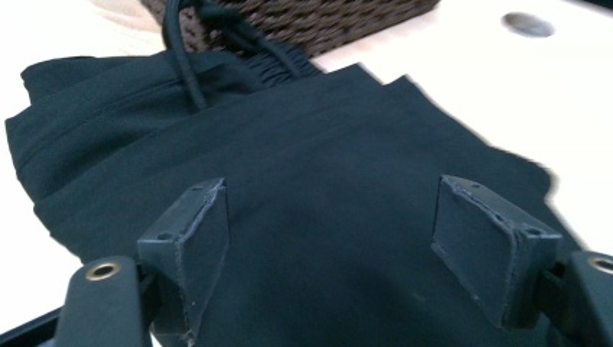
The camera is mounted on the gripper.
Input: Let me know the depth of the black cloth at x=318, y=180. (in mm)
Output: about 194 millimeters
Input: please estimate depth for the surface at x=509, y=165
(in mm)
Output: about 205 millimeters
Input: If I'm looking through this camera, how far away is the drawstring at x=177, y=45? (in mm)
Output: about 209 millimeters
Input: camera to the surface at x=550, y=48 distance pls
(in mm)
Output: about 290 millimeters
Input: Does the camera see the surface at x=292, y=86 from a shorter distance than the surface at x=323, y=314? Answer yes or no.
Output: no
